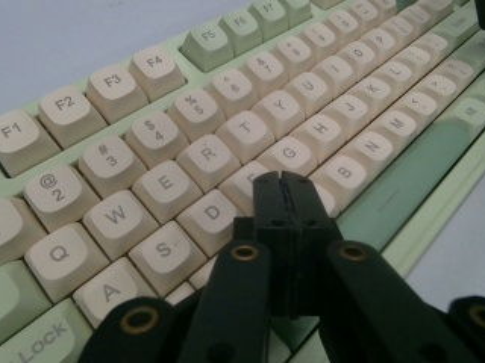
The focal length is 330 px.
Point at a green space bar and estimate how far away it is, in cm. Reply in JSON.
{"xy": [373, 218], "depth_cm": 11.4}
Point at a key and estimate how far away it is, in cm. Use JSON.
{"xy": [21, 144], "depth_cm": 10.8}
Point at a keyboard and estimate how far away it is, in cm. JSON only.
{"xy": [359, 94], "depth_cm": 14.7}
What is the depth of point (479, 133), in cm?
15.0
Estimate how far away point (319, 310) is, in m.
0.07
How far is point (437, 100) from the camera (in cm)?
15.0
